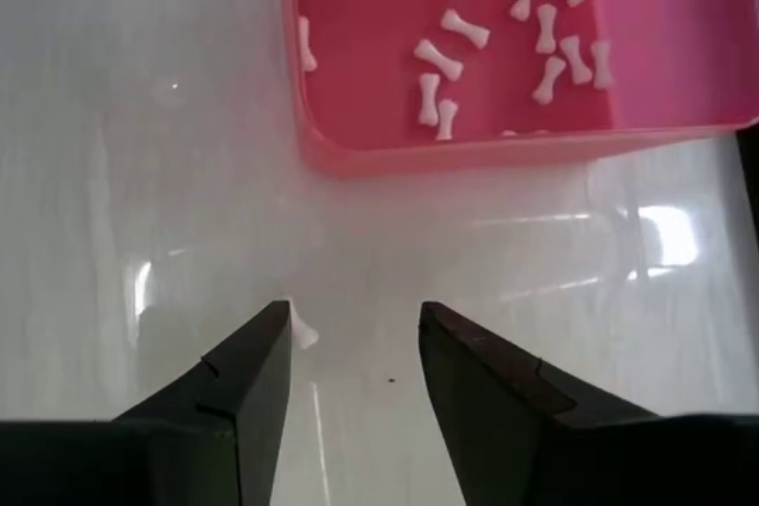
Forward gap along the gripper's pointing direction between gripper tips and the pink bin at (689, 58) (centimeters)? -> 12.0
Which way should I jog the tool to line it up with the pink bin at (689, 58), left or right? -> right
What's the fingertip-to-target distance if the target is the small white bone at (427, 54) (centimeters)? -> 16.1
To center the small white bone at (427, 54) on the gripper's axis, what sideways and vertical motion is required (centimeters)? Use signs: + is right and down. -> 3.9, -6.7
